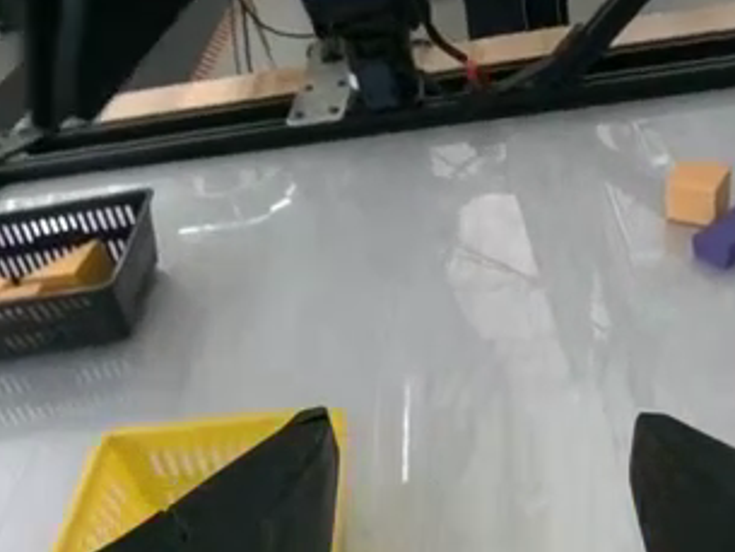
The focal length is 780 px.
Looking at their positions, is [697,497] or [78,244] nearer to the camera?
[697,497]

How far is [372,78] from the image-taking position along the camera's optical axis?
2.169ft

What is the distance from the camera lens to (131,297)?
54.0 cm

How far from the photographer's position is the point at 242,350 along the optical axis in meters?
0.510

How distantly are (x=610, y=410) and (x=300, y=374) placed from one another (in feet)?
0.610

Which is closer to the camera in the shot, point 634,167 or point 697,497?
point 697,497

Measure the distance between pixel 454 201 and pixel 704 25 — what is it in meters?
0.351

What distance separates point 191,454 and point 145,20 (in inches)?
7.66

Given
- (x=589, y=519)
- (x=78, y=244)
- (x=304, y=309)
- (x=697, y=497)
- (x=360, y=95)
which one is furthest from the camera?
(x=360, y=95)

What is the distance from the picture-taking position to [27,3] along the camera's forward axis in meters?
0.292

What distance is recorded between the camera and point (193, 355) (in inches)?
20.27

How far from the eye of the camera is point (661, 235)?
517 millimetres

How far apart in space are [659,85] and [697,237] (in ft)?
0.754

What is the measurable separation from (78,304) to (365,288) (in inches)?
7.34

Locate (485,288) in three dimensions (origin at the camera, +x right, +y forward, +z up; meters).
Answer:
(0.078, 0.510, -0.008)

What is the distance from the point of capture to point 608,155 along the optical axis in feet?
1.992

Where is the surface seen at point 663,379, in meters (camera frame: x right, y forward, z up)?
(0.162, 0.415, -0.057)

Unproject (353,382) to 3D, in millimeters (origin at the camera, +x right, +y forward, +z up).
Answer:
(-8, 466, -63)

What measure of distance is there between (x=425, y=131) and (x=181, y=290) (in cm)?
26.4

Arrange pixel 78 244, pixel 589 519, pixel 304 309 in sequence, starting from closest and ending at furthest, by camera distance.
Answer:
pixel 589 519 < pixel 304 309 < pixel 78 244

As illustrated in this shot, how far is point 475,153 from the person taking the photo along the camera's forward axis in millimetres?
652

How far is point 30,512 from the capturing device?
43.2 centimetres

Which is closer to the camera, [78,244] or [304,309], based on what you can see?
[304,309]
